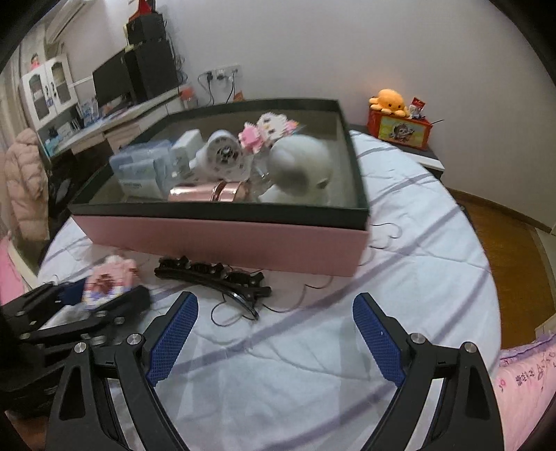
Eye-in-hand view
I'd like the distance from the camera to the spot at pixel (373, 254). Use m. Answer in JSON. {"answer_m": 0.149}
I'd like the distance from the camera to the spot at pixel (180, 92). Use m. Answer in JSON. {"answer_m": 1.004}
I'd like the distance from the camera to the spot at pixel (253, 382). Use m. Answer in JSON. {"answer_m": 0.101}
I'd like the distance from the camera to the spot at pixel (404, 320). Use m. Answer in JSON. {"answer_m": 0.113}
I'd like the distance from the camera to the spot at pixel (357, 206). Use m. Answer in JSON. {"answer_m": 0.124}
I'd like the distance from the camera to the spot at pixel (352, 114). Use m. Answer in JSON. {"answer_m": 1.044}
